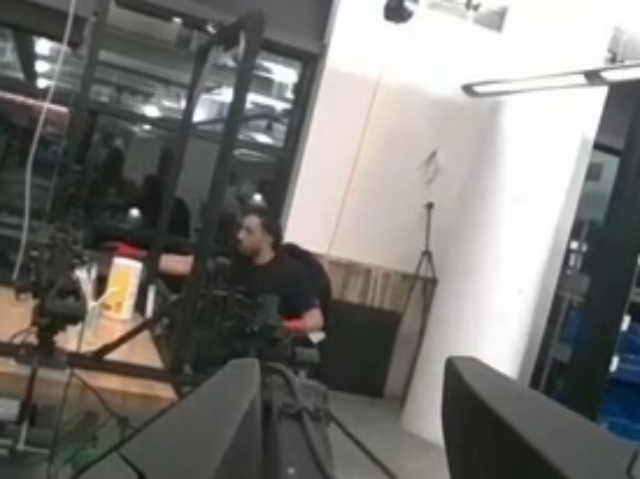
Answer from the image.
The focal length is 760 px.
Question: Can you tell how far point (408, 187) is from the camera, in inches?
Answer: approx. 217.7 inches

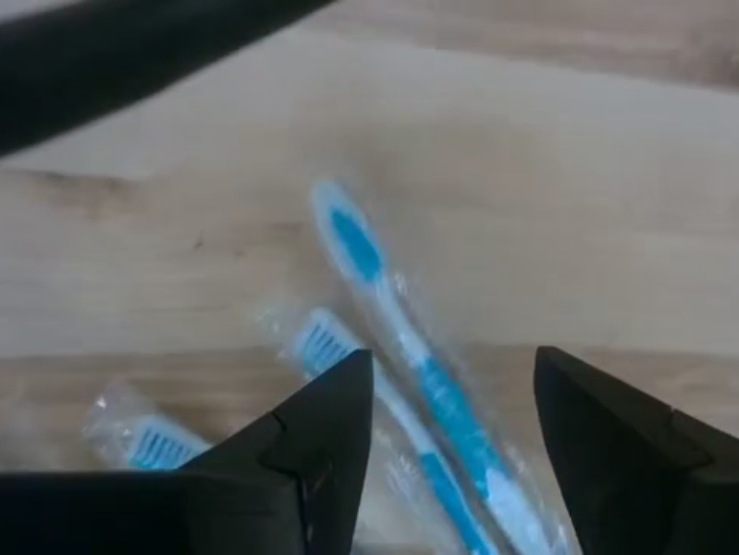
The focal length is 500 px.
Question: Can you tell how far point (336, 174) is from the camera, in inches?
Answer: approx. 5.7 inches

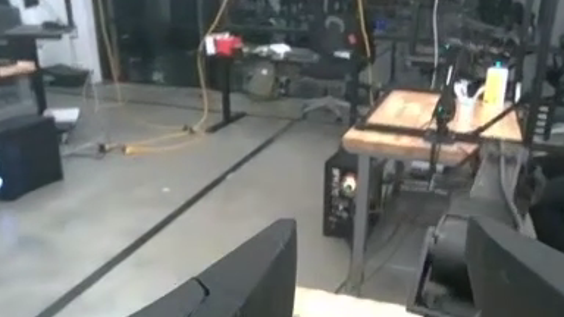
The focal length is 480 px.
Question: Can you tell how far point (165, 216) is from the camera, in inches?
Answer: approx. 129.0 inches

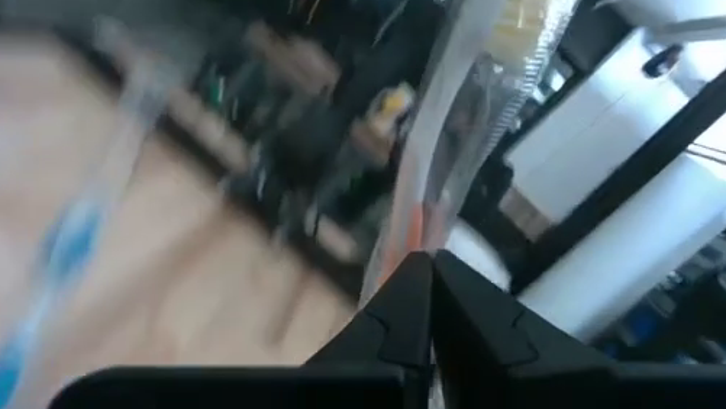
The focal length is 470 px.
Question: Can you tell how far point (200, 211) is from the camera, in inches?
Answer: approx. 24.1 inches

